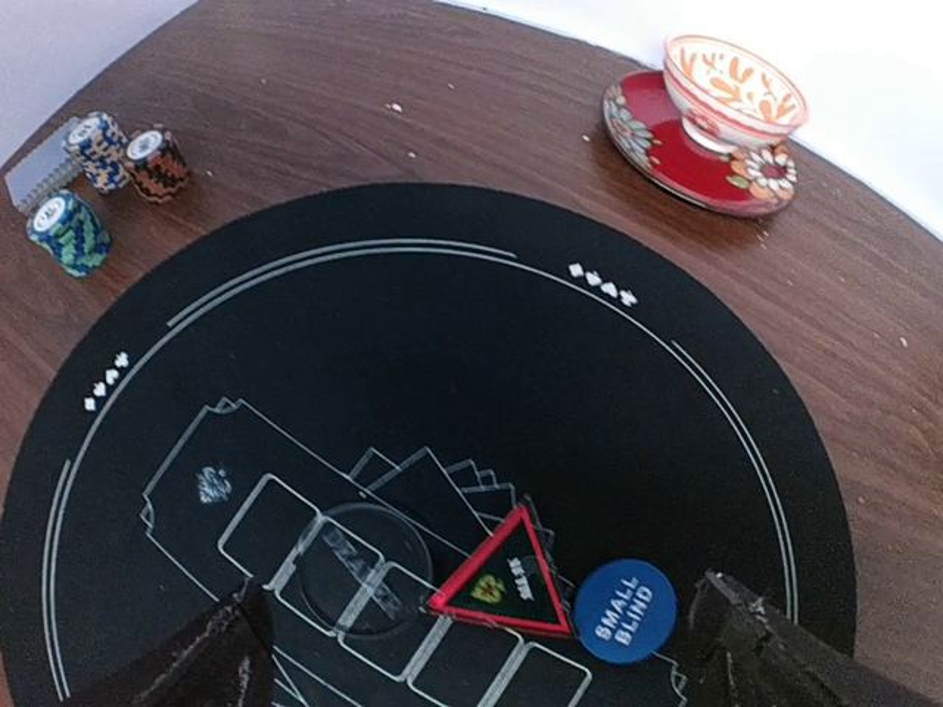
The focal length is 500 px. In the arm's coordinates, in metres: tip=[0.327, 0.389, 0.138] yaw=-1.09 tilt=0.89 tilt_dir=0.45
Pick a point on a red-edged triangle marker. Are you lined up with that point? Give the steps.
Red-edged triangle marker: pixel (506, 588)
Spot straight below the gripper: (476, 602)
Offset right in the picture ≈ 0.014 m
Offset up in the picture ≈ 0.006 m
Picture right, in the arm's axes = (cos(yaw), sin(yaw)) = (cos(-1.09), sin(-1.09)) = (0.462, -0.887)
Picture up, in the arm's axes = (-sin(yaw), cos(yaw)) = (0.887, 0.462)
Move = offset right × picture right + offset up × picture up = 0.014 × (0.462, -0.887) + 0.006 × (0.887, 0.462) = (0.012, -0.010) m
Target = tip + move = (0.327, 0.389) + (0.012, -0.010) = (0.339, 0.379) m
Length of the move = √(0.012² + (-0.010)²) = 0.016 m
Lined up (within 0.02 m)? 0.016 < 0.02, so yes
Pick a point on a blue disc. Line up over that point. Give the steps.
Blue disc: pixel (626, 603)
Spot straight below the gripper: (476, 602)
Offset right in the picture ≈ 0.068 m
Offset up in the picture ≈ -0.004 m
Picture right, in the arm's axes = (cos(yaw), sin(yaw)) = (cos(-1.09), sin(-1.09)) = (0.462, -0.887)
Picture up, in the arm's axes = (-sin(yaw), cos(yaw)) = (0.887, 0.462)
Move = offset right × picture right + offset up × picture up = 0.068 × (0.462, -0.887) + (-0.004) × (0.887, 0.462) = (0.028, -0.062) m
Target = tip + move = (0.327, 0.389) + (0.028, -0.062) = (0.355, 0.327) m
Length of the move = √(0.028² + (-0.062)²) = 0.068 m
Already lined up (within 0.02 m)? 0.068 ≥ 0.02, so no
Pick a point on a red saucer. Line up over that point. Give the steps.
Red saucer: pixel (744, 183)
Spot straight below the gripper: (476, 602)
Offset right in the picture ≈ 0.195 m
Offset up in the picture ≈ 0.255 m
Picture right, in the arm's axes = (cos(yaw), sin(yaw)) = (cos(-1.09), sin(-1.09)) = (0.462, -0.887)
Picture up, in the arm's axes = (-sin(yaw), cos(yaw)) = (0.887, 0.462)
Move = offset right × picture right + offset up × picture up = 0.195 × (0.462, -0.887) + 0.255 × (0.887, 0.462) = (0.316, -0.055) m
Target = tip + move = (0.327, 0.389) + (0.316, -0.055) = (0.643, 0.334) m
Length of the move = √(0.316² + (-0.055)²) = 0.321 m
Already lined up (within 0.02 m)? 0.321 ≥ 0.02, so no
